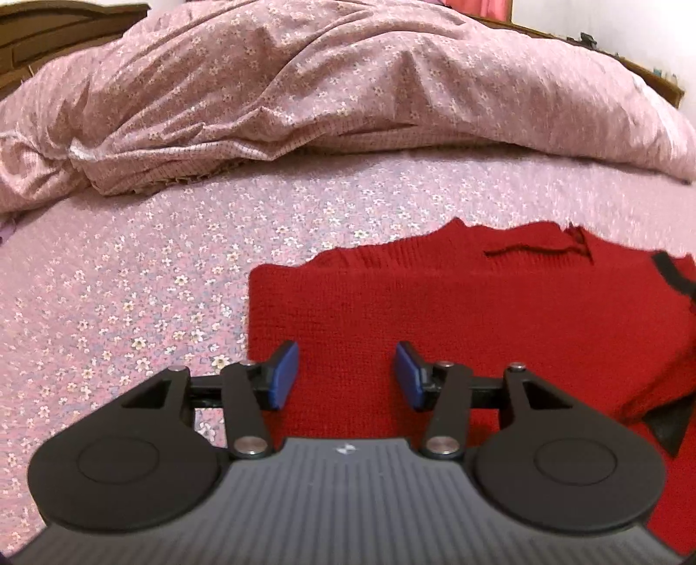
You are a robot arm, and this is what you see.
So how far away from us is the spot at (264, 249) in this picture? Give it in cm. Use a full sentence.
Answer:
The distance from the camera to the spot at (264, 249) is 27.3 centimeters.
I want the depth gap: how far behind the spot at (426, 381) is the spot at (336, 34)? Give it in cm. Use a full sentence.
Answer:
Relative to the spot at (426, 381), the spot at (336, 34) is further back by 21.7 centimeters.
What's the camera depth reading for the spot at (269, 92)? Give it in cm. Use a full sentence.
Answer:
From the lens, the spot at (269, 92) is about 33.9 centimeters away.
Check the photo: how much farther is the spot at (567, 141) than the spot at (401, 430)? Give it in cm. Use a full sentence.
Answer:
How much farther the spot at (567, 141) is than the spot at (401, 430) from the camera: 25.4 centimeters.
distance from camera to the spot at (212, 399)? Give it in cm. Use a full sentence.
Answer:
The spot at (212, 399) appears at a camera distance of 9.0 centimeters.
